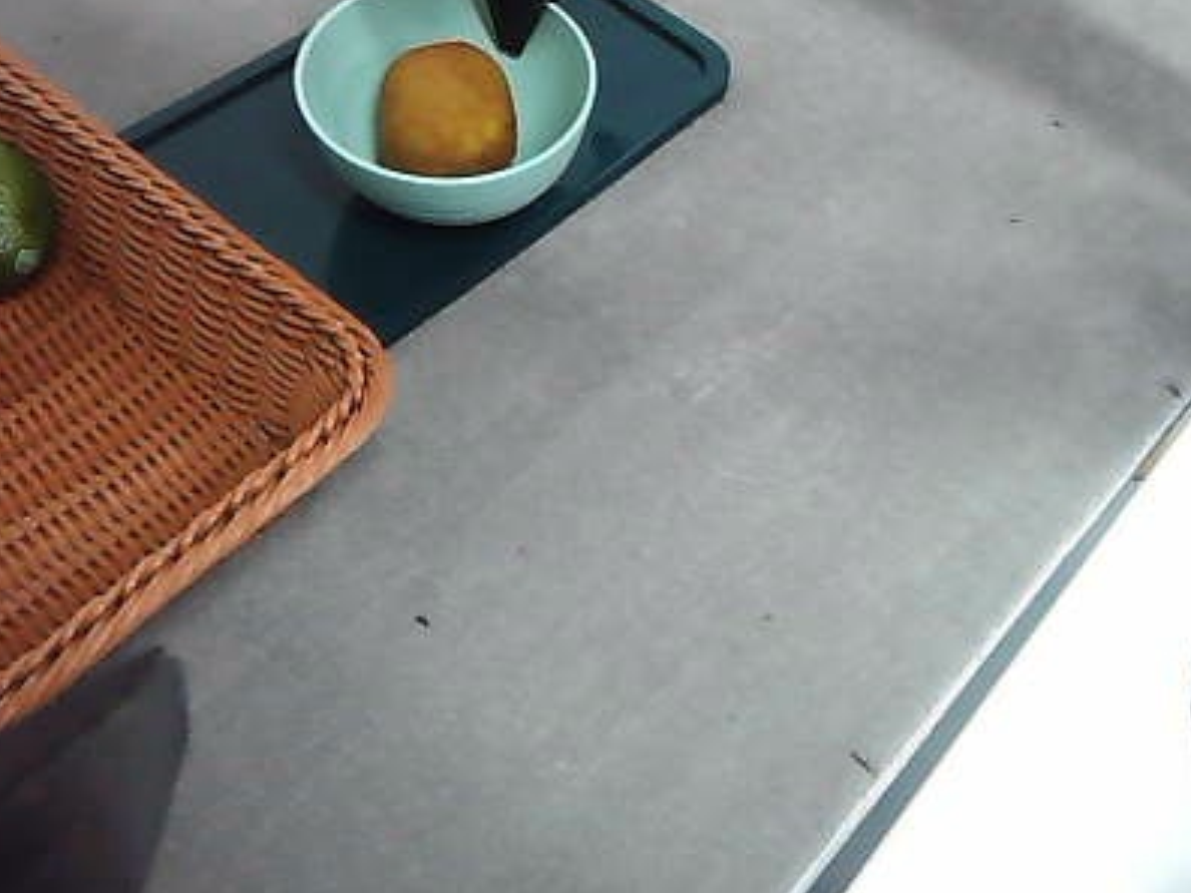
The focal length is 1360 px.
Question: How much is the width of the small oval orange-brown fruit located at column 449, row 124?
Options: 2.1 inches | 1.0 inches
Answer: 2.1 inches

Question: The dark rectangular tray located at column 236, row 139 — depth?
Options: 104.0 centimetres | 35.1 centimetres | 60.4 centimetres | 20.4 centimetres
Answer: 60.4 centimetres

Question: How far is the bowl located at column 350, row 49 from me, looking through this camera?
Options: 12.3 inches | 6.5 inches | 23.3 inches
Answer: 23.3 inches

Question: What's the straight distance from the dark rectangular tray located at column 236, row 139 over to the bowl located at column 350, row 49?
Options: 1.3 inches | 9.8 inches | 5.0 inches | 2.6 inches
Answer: 2.6 inches

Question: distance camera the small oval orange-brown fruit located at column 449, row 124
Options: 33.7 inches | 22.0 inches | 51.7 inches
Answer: 22.0 inches

